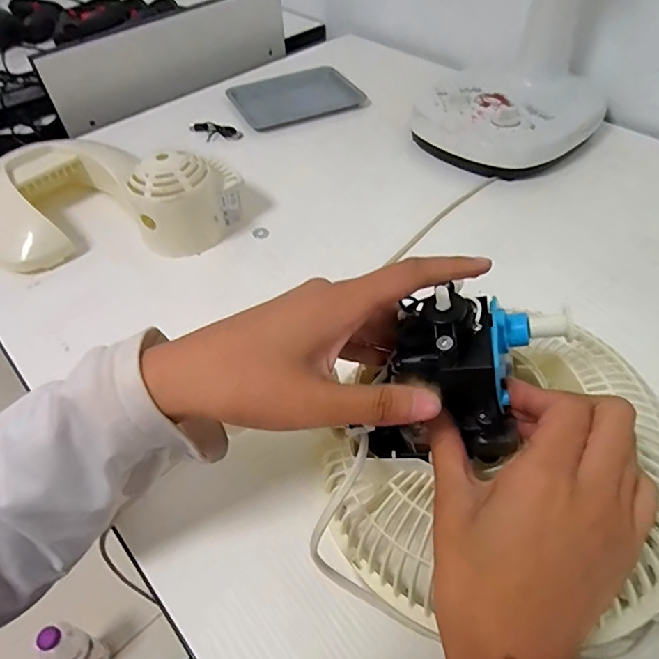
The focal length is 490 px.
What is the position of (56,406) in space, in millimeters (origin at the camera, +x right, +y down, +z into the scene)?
(-116, 33, 206)

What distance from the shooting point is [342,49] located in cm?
76.7

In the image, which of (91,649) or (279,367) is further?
(91,649)

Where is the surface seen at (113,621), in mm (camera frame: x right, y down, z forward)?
(-401, 544, 908)

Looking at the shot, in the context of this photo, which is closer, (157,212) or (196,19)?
(157,212)

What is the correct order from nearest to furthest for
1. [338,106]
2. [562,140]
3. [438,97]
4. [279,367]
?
[279,367]
[562,140]
[438,97]
[338,106]

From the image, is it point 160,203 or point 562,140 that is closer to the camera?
point 160,203

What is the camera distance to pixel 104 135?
0.65 metres

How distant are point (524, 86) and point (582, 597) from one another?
1.846ft

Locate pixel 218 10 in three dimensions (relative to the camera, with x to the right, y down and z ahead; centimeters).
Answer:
(-16.0, -46.0, 70.3)

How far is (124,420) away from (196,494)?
135mm

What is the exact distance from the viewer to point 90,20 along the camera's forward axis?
80.3 centimetres

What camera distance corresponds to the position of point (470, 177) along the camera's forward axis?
0.58 m

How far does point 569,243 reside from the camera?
1.571 ft

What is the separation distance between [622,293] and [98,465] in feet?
1.44

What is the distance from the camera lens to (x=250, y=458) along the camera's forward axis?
1.075ft

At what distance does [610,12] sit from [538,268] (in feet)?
1.07

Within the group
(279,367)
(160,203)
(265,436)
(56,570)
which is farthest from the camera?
(160,203)

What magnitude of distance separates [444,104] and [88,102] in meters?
0.47

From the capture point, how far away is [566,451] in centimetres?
19.2

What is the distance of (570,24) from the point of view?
552 mm

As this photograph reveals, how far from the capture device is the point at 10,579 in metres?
0.25

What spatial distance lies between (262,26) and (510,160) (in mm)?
495
